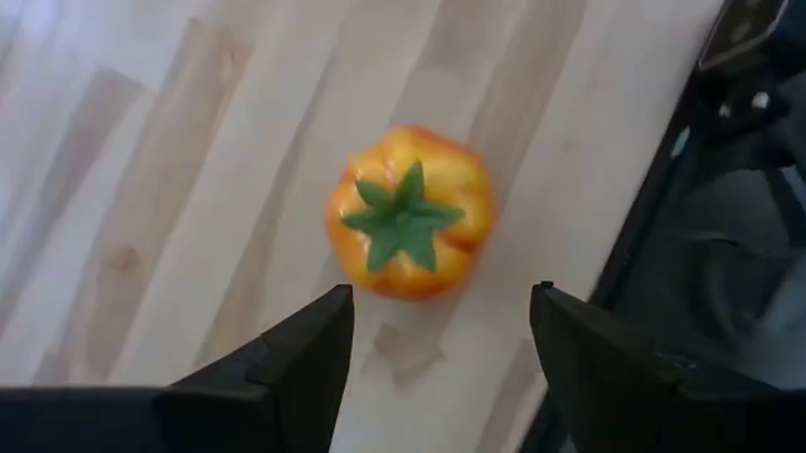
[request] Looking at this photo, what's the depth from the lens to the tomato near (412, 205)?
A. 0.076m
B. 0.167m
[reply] B. 0.167m
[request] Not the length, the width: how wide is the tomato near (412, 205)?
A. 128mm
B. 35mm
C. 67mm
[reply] C. 67mm
